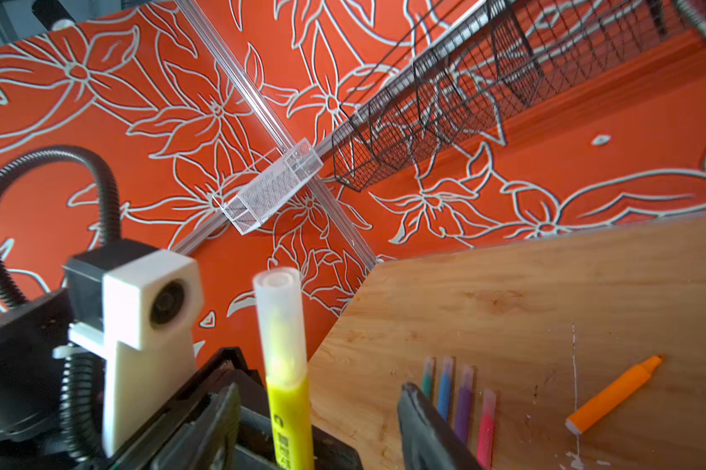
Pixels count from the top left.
Query: Is the orange pen at x=613, y=395 offset to the right relative to the end effector?
Result: Yep
Query: Across the image, toward the orange pen at x=613, y=395, which way does the yellow pen at x=290, y=421 need to go? Left or right?
Result: Right
Query: does moving the yellow pen at x=290, y=421 to the orange pen at x=613, y=395 mean bringing it closer to the camera or farther from the camera?
Result: Farther
